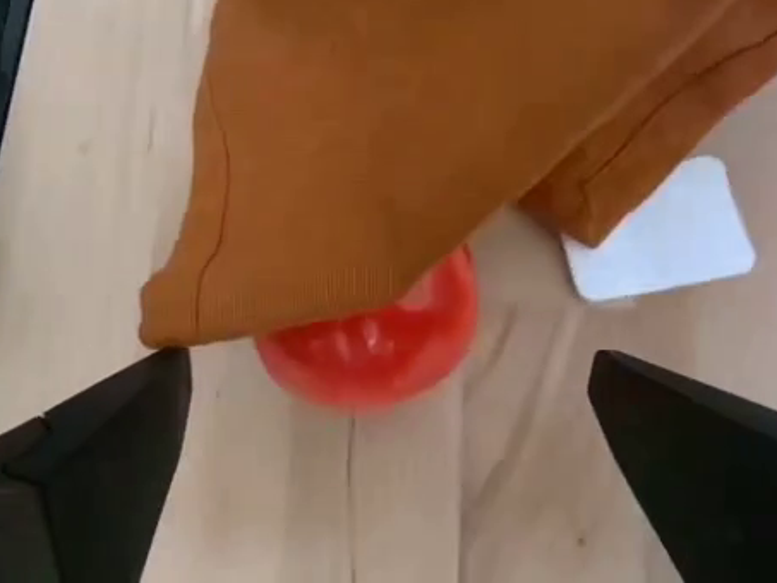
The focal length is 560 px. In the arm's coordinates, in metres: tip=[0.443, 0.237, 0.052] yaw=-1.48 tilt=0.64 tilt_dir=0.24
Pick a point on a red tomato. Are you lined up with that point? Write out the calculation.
Red tomato: pixel (374, 343)
Where the gripper would land if lowered straight down: (389, 375)
Error right in the image ≈ -0.003 m
Error up in the image ≈ 0.005 m
Image right, in the arm's axes = (cos(yaw), sin(yaw)) = (cos(-1.48), sin(-1.48)) = (0.091, -0.996)
Image up, in the arm's axes = (-sin(yaw), cos(yaw)) = (0.996, 0.091)
Move = error right × image right + error up × image up = -0.003 × (0.091, -0.996) + 0.005 × (0.996, 0.091) = (0.005, 0.003) m
Goal = tip + move = (0.443, 0.237) + (0.005, 0.003) = (0.448, 0.240) m
Length of the move = √(0.005² + 0.003²) = 0.006 m
Lined up (within 0.02 m)? 0.006 < 0.02, so yes
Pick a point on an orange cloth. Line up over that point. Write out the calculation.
Orange cloth: pixel (479, 105)
Where the gripper would land if lowered straight down: (389, 375)
Error right in the image ≈ 0.015 m
Error up in the image ≈ 0.035 m
Image right, in the arm's axes = (cos(yaw), sin(yaw)) = (cos(-1.48), sin(-1.48)) = (0.091, -0.996)
Image up, in the arm's axes = (-sin(yaw), cos(yaw)) = (0.996, 0.091)
Move = error right × image right + error up × image up = 0.015 × (0.091, -0.996) + 0.035 × (0.996, 0.091) = (0.036, -0.012) m
Goal = tip + move = (0.443, 0.237) + (0.036, -0.012) = (0.479, 0.225) m
Length of the move = √(0.036² + (-0.012)²) = 0.038 m
Lined up to begin with (within 0.02 m)? 0.038 ≥ 0.02, so no
